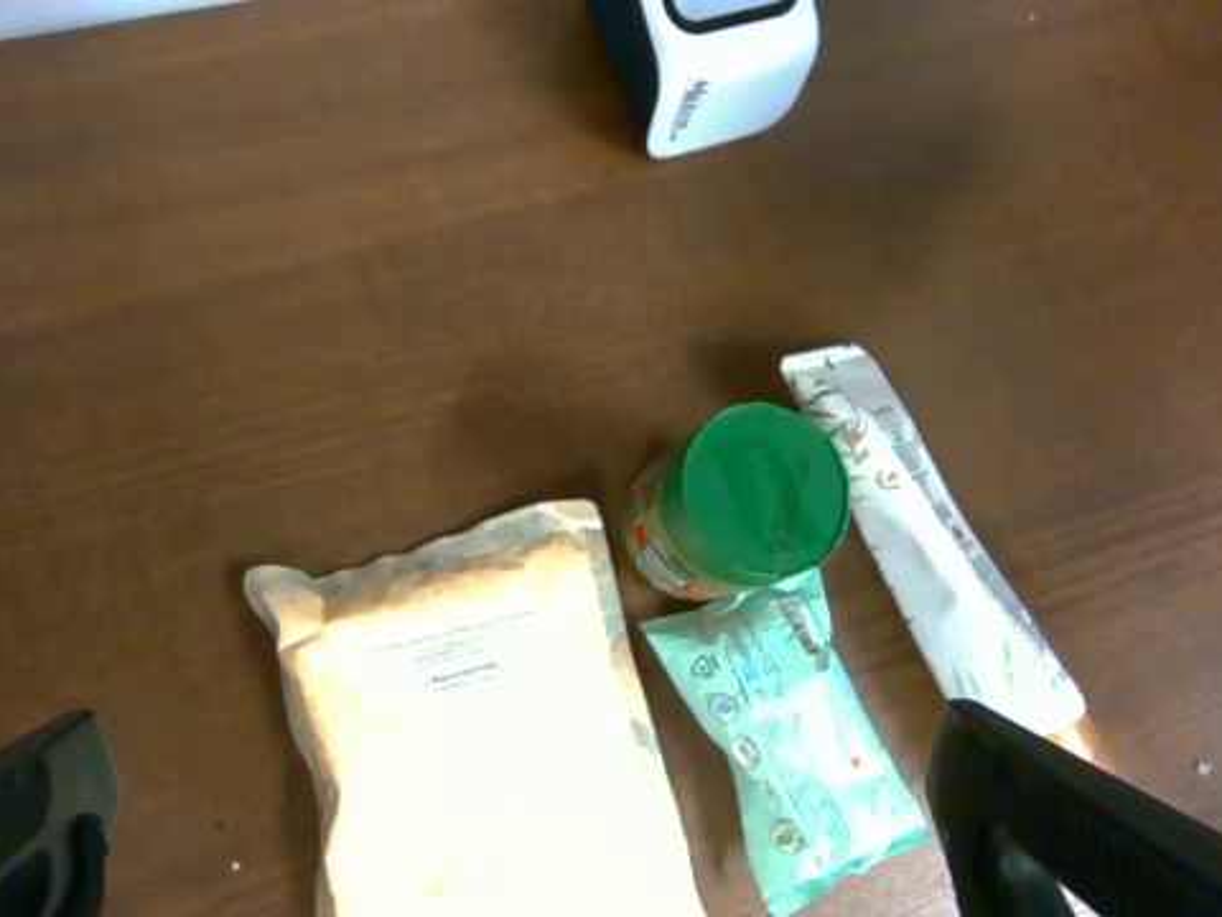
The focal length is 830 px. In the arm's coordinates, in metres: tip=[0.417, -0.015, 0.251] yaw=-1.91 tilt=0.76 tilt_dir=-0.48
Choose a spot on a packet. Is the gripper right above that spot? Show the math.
Packet: at (464, 691)
Going straight down, the gripper lands at: (440, 722)
Gap right in the image ≈ 0.009 m
Gap up in the image ≈ 0.012 m
Image right, in the arm's axes = (cos(yaw), sin(yaw)) = (cos(-1.91), sin(-1.91)) = (-0.333, -0.943)
Image up, in the arm's axes = (-sin(yaw), cos(yaw)) = (0.943, -0.333)
Move = gap right · image right + gap up · image up = 0.009 · (-0.333, -0.943) + 0.012 · (0.943, -0.333) = (0.008, -0.012) m
New position = tip + move = (0.417, -0.015) + (0.008, -0.012) = (0.425, -0.027) m
Length of the move = √(0.008² + (-0.012)²) = 0.014 m
Lined up (within 0.02 m)? 0.014 < 0.02, so yes
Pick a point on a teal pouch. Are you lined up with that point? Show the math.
Teal pouch: at (747, 658)
Going straight down, the gripper lands at: (440, 722)
Gap right in the image ≈ 0.122 m
Gap up in the image ≈ 0.025 m
Image right, in the arm's axes = (cos(yaw), sin(yaw)) = (cos(-1.91), sin(-1.91)) = (-0.333, -0.943)
Image up, in the arm's axes = (-sin(yaw), cos(yaw)) = (0.943, -0.333)
Move = gap right · image right + gap up · image up = 0.122 · (-0.333, -0.943) + 0.025 · (0.943, -0.333) = (-0.017, -0.123) m
New position = tip + move = (0.417, -0.015) + (-0.017, -0.123) = (0.400, -0.138) m
Length of the move = √((-0.017)² + (-0.123)²) = 0.124 m
Lined up (within 0.02 m)? 0.124 ≥ 0.02, so no
